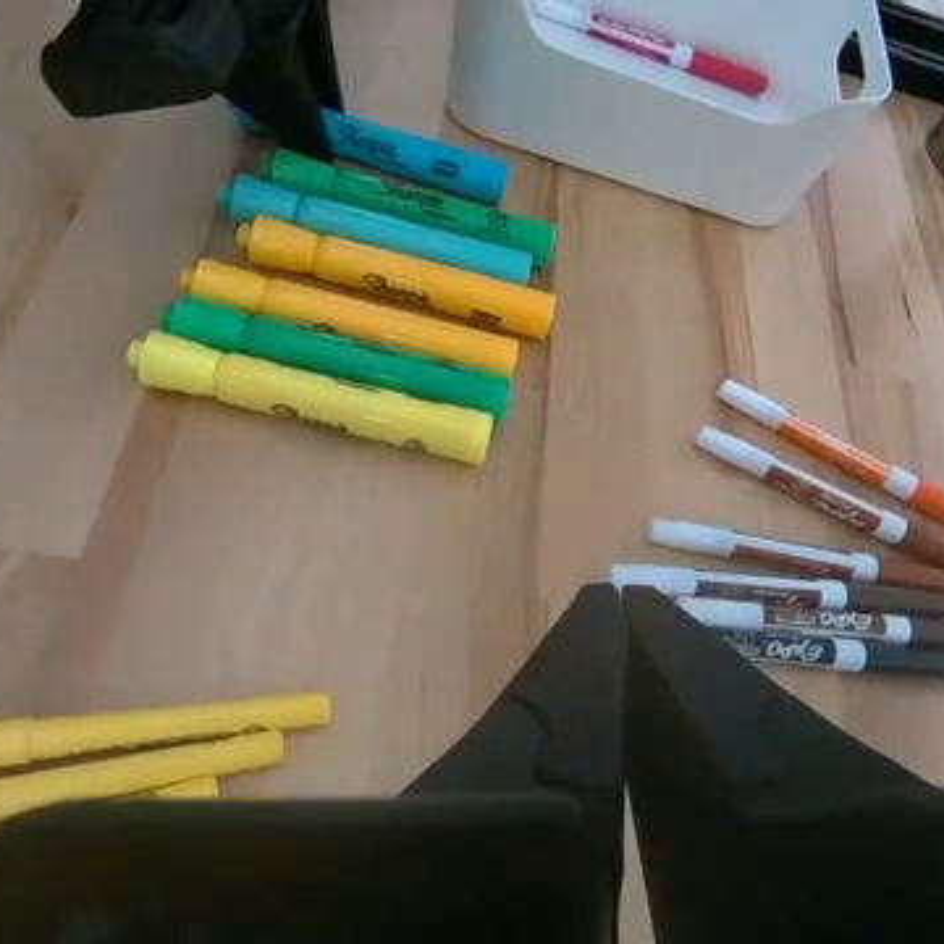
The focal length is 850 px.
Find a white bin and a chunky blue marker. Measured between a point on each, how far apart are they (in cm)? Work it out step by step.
White bin: at (591, 106), depth ≈ 37.6 cm
Chunky blue marker: at (253, 197), depth ≈ 32.0 cm
Gap in the image plane ≈ 14.4 cm
Depth gap = 37.6 − 32.0 = 5.6 cm
Straight-line distance = √(gap in the image plane² + depth gap²) = √(14.4² + 5.6²) = 15.5 cm
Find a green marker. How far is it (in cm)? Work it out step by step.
Location: (418, 205)
Edges: (268, 159), (553, 248)
Apparent size = √((553 − 268)² + (248 − 159)²) = 299 px
Real size ≈ 11.8 cm
Distance = focal length × real size ÷ apparent size = 850 × 11.8 ÷ 299 = 33.5 cm
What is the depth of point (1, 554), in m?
0.24
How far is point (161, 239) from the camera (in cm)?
31.7
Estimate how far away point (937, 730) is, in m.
0.30
